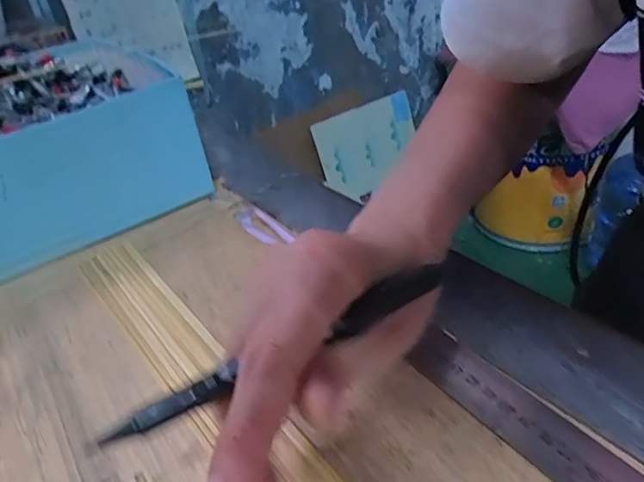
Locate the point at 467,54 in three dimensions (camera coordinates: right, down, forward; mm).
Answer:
(83, -107, 295)

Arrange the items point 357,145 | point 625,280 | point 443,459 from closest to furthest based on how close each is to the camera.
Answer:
point 443,459
point 625,280
point 357,145

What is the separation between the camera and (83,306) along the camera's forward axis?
1.086 feet

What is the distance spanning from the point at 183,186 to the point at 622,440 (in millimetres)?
446

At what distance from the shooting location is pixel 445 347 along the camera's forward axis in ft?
0.866

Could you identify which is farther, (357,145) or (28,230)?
(357,145)

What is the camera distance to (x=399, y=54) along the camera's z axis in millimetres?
1263

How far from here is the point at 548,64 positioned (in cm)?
27.0

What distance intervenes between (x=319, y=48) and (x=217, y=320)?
93.7cm

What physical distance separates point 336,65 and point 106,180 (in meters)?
0.814

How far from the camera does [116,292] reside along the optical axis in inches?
13.21

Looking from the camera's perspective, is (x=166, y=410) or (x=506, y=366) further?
(x=506, y=366)

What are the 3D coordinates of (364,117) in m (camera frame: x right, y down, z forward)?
(0.103, -0.297, 1.241)

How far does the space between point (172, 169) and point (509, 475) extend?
405 millimetres

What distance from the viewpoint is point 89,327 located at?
0.313m

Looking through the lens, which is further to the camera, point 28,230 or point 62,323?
point 28,230

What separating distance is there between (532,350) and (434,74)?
120.5cm

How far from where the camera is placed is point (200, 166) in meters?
0.536

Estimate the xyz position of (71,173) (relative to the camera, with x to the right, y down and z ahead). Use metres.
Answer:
(-0.204, -0.055, 0.420)

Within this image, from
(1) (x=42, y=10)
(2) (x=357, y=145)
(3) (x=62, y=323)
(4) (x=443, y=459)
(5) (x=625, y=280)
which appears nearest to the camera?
(4) (x=443, y=459)

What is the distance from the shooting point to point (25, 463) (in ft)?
0.789

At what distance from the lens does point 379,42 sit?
4.009ft
